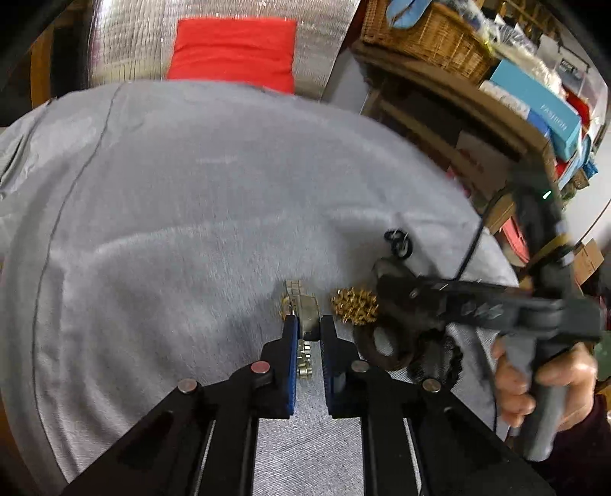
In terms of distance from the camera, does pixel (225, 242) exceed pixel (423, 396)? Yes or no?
Yes.
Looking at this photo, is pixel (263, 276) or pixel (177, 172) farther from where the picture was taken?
Pixel (177, 172).
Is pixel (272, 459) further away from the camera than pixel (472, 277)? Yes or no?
No.
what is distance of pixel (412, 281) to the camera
Around 15.2cm.
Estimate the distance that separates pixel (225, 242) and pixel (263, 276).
Around 4.5cm.
